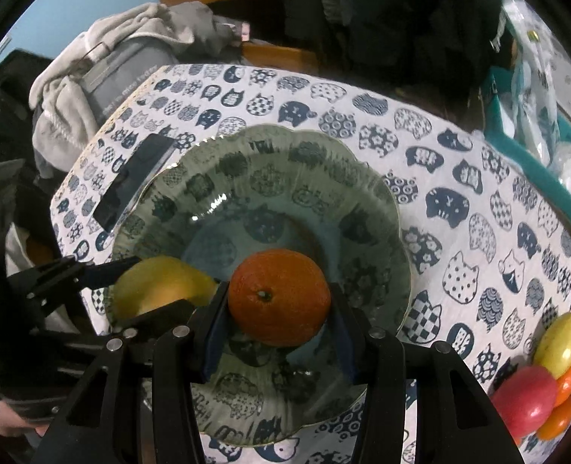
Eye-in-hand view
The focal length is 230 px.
Compute the depth of the spot at pixel (333,119) in camera coordinates. (Unit: mm) Roughly is fine. Return JSON. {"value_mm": 227}
Guess how far the spot at pixel (279,32) is from the lens. (Unit: mm) Roughly is fine. Return JSON. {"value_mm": 602}
Answer this for the image: the spot at pixel (382,46) closer to the camera than the spot at pixel (385,295)? Return JSON. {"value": false}
Tell me the distance from the viewpoint to the spot at pixel (271,201). (Unit: mm) Roughly is fine. Return JSON. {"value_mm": 222}
What's the distance from my viewpoint to the spot at pixel (159,123) (mm)? Roughly is fine. Return JSON. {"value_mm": 308}
Guess how far the spot at pixel (243,320) is from the lens. (Unit: mm) Roughly is fine. Return JSON. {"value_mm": 88}
